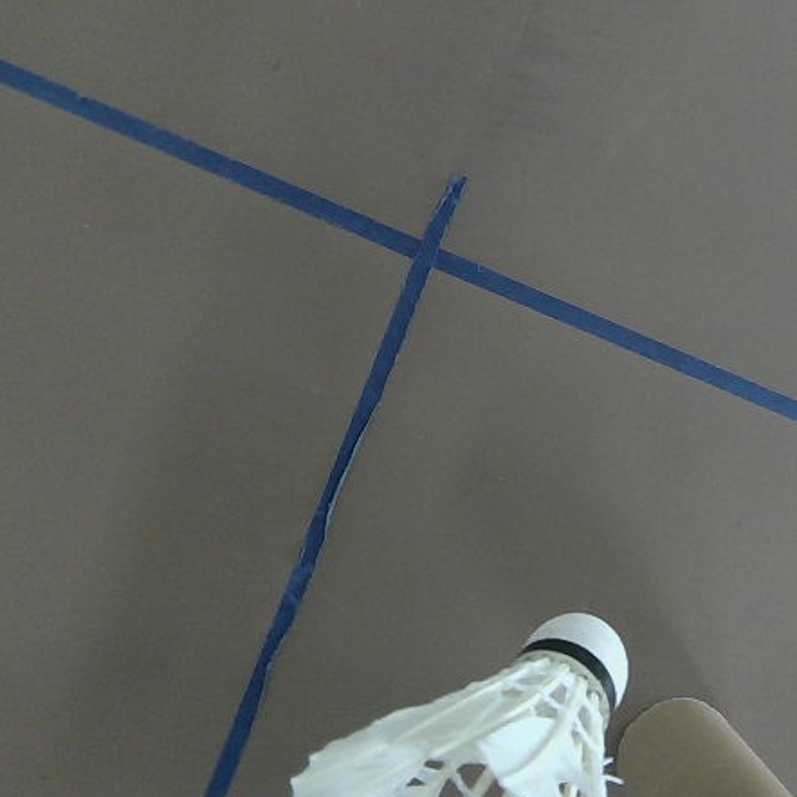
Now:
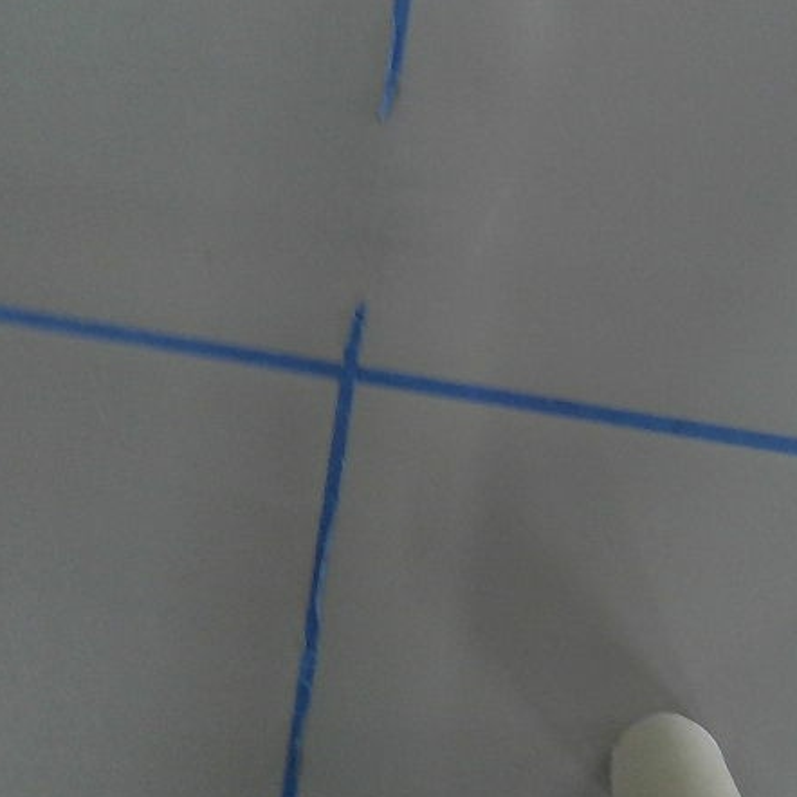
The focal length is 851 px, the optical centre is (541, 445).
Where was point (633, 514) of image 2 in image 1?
[701, 480]
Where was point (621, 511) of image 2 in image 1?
[689, 474]
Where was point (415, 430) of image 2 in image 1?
[489, 335]
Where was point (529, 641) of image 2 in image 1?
[561, 592]
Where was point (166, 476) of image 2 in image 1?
[183, 320]
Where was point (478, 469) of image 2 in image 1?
[549, 395]
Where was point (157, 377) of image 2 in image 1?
[197, 200]
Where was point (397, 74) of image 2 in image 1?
out of view
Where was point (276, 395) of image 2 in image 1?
[338, 257]
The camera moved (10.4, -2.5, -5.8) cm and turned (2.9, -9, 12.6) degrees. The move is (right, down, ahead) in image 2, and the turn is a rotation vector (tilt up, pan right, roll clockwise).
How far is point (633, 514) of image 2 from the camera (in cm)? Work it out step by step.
Match in image 1: (701, 480)
Lens distortion: small
Without the rotation = (701, 480) rotated by (-2.9, 9, -12.6) degrees = (853, 473)
Parallax in x = 853 - 633 = 220 px
Pixels from centre = 853 - 541 = 312 px
Depth = (focal length · move right - pixels from centre · move ahead) / parallax = (851 · 10.4 - 312 · (-5.8)) / 220 = (8850.4 - (-1809.6)) / 220 = 10660 / 220 = 48.5 cm
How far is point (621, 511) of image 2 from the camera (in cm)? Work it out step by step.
Match in image 1: (689, 474)
Lens distortion: small
Without the rotation = (689, 474) rotated by (-2.9, 9, -12.6) degrees = (839, 469)
Parallax in x = 839 - 621 = 218 px
Pixels from centre = 839 - 541 = 298 px
Depth = (focal length · move right - pixels from centre · move ahead) / parallax = (851 · 10.4 - 298 · (-5.8)) / 218 = (8850.4 - (-1728.4)) / 218 = 10578.8 / 218 = 48.5 cm
